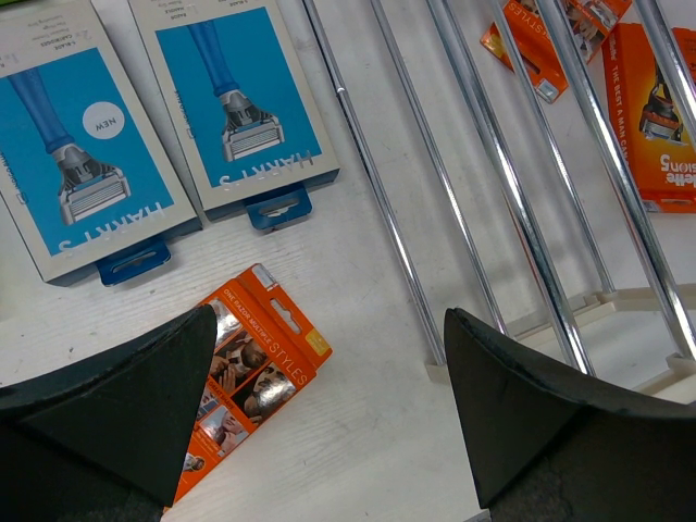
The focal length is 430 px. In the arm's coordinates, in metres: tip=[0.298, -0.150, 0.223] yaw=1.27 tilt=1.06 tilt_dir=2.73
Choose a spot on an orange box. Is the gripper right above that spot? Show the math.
Orange box: pixel (646, 120)
Where the gripper would land: (293, 327)
Gap right in the image ≈ 0.338 m
Gap up in the image ≈ 0.204 m
Image right, in the arm's axes = (cos(yaw), sin(yaw)) = (cos(1.27), sin(1.27)) = (0.296, 0.955)
Image up, in the arm's axes = (-sin(yaw), cos(yaw)) = (-0.955, 0.296)
Move = gap right × image right + gap up × image up = 0.338 × (0.296, 0.955) + 0.204 × (-0.955, 0.296) = (-0.095, 0.383) m
New position = tip + move = (0.298, -0.150) + (-0.095, 0.383) = (0.203, 0.233) m
Distance to move = √((-0.095)² + 0.383²) = 0.395 m
Lined up (within 0.02 m)? 0.395 ≥ 0.02, so no
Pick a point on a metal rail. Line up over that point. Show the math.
Metal rail: pixel (383, 21)
Where the gripper would land: (293, 327)
Gap right in the image ≈ 0.074 m
Gap up in the image ≈ 0.282 m
Image right, in the arm's axes = (cos(yaw), sin(yaw)) = (cos(1.27), sin(1.27)) = (0.296, 0.955)
Image up, in the arm's axes = (-sin(yaw), cos(yaw)) = (-0.955, 0.296)
Move = gap right × image right + gap up × image up = 0.074 × (0.296, 0.955) + 0.282 × (-0.955, 0.296) = (-0.247, 0.154) m
New position = tip + move = (0.298, -0.150) + (-0.247, 0.154) = (0.051, 0.004) m
Distance to move = √((-0.247)² + 0.154²) = 0.291 m
Lined up before the move (within 0.02 m)? 0.291 ≥ 0.02, so no
